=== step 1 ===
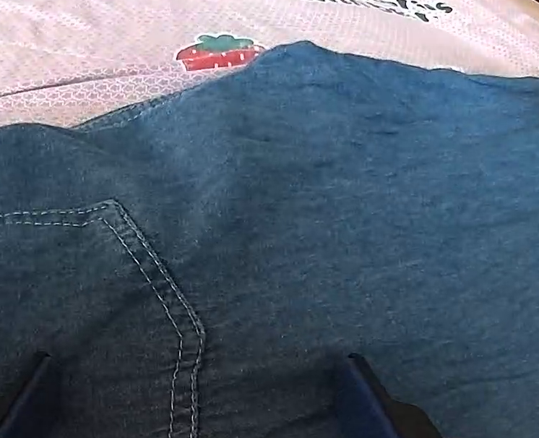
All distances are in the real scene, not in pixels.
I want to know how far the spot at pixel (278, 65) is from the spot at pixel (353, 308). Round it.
4 inches
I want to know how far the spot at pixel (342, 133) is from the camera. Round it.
7 inches
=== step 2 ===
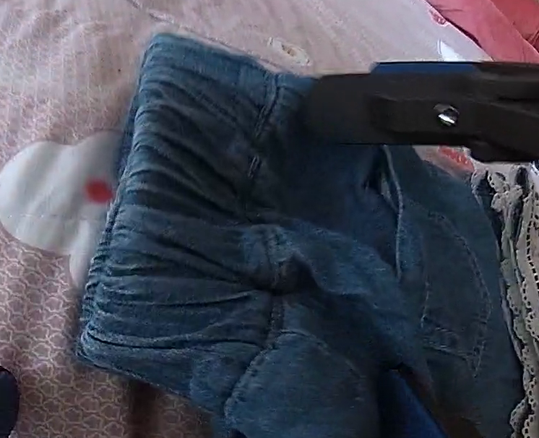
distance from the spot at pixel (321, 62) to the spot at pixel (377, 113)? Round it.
8 inches
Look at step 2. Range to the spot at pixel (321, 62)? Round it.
12 inches
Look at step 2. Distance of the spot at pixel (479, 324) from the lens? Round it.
7 inches
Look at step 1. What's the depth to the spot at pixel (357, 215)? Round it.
6 inches
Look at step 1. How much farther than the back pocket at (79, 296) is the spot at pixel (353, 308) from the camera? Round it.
1 inch
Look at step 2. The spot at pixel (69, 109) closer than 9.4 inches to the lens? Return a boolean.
True
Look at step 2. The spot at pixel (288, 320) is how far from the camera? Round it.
4 inches
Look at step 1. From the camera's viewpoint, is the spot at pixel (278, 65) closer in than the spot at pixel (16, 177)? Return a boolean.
False
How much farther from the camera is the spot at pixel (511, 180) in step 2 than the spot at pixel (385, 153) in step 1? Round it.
3 inches
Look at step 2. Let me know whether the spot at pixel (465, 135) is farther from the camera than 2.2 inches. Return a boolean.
True
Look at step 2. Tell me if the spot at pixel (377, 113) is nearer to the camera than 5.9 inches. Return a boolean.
True
